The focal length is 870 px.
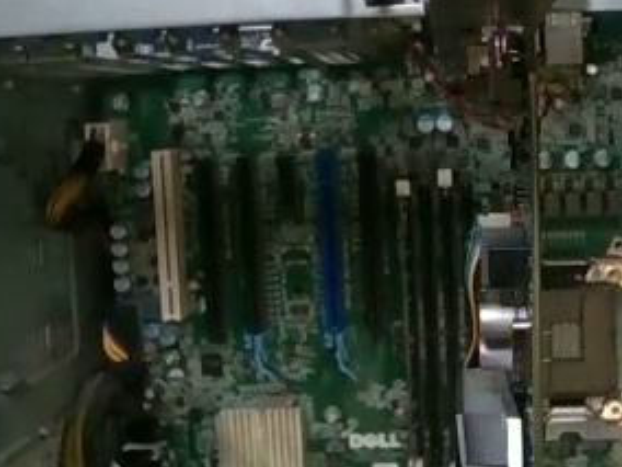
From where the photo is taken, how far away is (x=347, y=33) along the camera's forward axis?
0.317 metres

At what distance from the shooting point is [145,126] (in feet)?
1.482

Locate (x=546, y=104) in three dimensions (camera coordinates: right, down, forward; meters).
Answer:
(0.116, -0.064, 0.413)

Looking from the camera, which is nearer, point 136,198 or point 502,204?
point 502,204

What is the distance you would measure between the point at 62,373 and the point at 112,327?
3.1 centimetres

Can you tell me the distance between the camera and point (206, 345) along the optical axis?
1.511ft

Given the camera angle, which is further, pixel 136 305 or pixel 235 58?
pixel 136 305

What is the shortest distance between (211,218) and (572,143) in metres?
0.186

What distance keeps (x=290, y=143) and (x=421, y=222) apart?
0.077m

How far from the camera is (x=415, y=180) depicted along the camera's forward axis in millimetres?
426

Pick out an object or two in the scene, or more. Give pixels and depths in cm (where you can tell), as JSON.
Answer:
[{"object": "green motherboard", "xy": [277, 301], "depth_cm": 45.1}, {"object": "gpu", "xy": [500, 301]}]

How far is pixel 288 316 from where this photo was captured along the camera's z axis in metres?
0.450

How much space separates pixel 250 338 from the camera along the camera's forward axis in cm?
44.2

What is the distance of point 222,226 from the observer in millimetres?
450

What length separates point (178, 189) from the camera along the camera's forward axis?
17.55 inches

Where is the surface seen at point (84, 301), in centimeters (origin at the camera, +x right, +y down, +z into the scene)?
(-11.1, 3.3, 44.9)

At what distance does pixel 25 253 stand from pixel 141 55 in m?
0.107

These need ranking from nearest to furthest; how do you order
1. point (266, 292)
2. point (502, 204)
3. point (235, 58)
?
1. point (235, 58)
2. point (502, 204)
3. point (266, 292)
